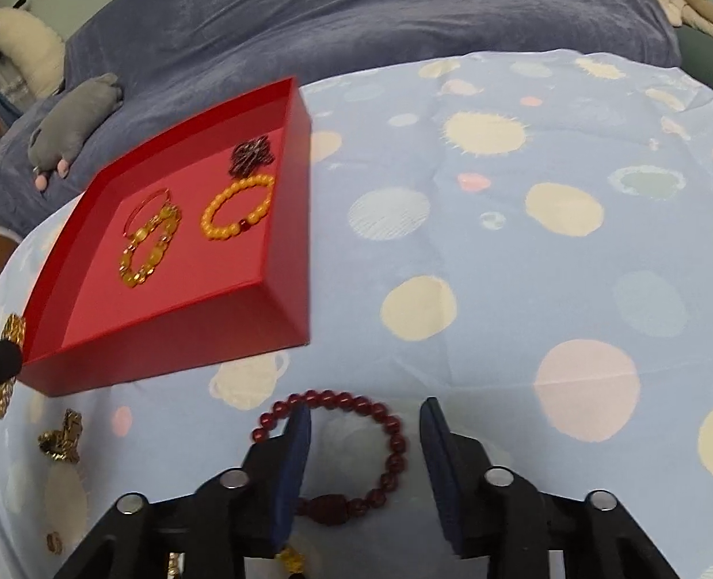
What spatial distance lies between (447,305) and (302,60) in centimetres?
76.2

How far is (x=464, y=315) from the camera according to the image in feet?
0.504

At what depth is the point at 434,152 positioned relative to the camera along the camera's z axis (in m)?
0.230

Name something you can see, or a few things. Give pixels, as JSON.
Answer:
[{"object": "dark red bead bracelet", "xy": [395, 443]}]

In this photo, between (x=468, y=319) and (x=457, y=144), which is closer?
(x=468, y=319)

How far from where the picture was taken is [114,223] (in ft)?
1.017

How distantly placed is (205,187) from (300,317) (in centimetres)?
19.5

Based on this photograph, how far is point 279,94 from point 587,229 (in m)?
0.269

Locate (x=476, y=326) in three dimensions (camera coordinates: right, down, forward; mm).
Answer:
(52, 15, 149)

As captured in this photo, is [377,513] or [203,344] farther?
[203,344]

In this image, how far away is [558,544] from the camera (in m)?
0.056

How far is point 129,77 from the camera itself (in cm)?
99.0

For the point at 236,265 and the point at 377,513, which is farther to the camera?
the point at 236,265

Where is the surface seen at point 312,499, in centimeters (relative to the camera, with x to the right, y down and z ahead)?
(-1.8, 8.2, 12.2)

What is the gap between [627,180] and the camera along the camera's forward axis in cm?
17.7

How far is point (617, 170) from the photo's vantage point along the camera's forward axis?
0.184m

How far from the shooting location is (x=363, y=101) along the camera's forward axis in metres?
0.308

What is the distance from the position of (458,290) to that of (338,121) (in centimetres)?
21.0
